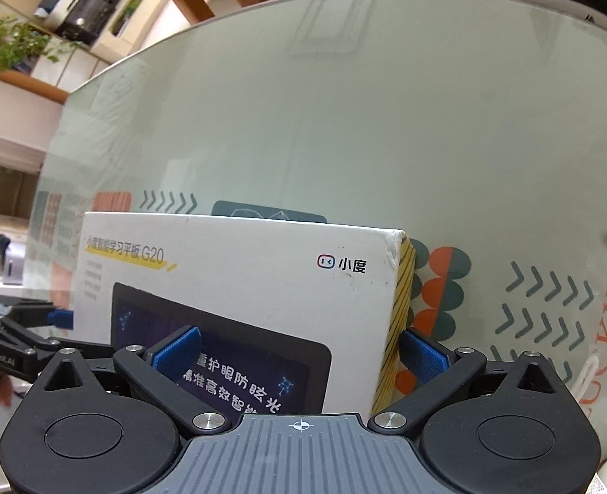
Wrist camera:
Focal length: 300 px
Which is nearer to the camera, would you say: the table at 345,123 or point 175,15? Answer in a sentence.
Weighing the table at 345,123 against point 175,15 for camera distance, the nearer is the table at 345,123.

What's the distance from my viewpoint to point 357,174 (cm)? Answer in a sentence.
Point 357,174 appears at a camera distance of 20.4 cm.

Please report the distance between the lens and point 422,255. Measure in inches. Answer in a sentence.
The camera sees point 422,255 at a depth of 7.1 in.

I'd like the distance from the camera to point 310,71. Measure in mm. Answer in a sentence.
From the lens, point 310,71 is about 231 mm away.

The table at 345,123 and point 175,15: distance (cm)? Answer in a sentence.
Measured point to point, the table at 345,123 and point 175,15 are 246.9 cm apart.

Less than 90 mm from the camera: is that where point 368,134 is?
no

